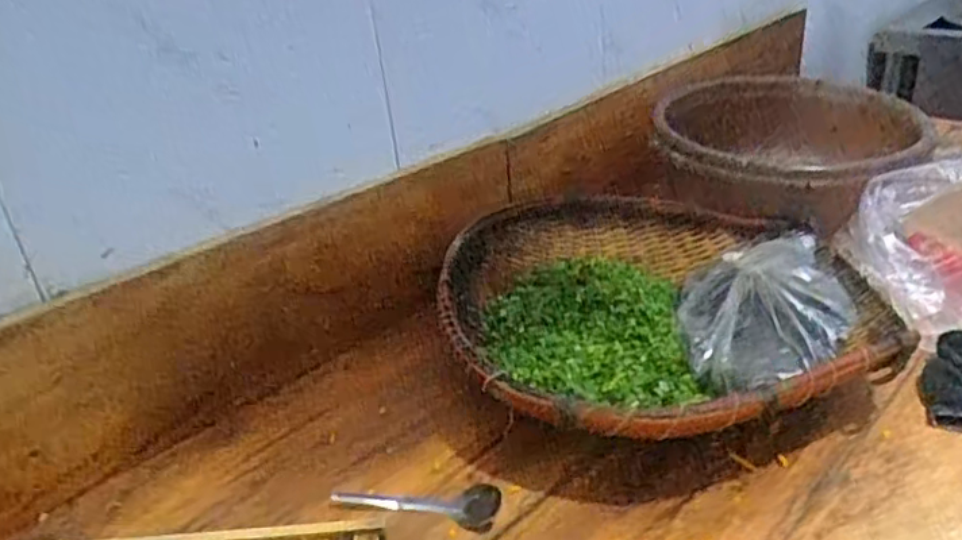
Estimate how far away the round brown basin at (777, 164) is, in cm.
114.3
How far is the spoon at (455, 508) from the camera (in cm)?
73.3
